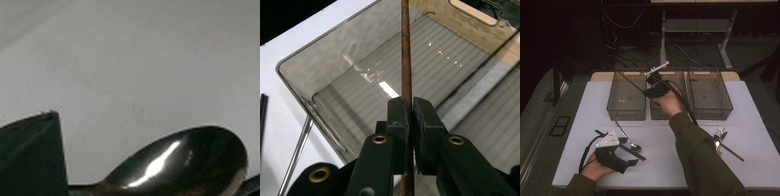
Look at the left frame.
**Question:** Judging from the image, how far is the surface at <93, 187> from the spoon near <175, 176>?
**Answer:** 3.0 cm.

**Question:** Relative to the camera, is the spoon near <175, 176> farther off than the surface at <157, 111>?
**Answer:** No.

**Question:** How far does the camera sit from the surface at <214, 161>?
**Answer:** 13.4 cm.

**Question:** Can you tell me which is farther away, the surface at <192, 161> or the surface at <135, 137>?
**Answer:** The surface at <135, 137>.

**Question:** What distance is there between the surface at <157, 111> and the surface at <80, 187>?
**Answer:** 4.4 cm.

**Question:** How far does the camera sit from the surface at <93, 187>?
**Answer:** 14.6 cm.

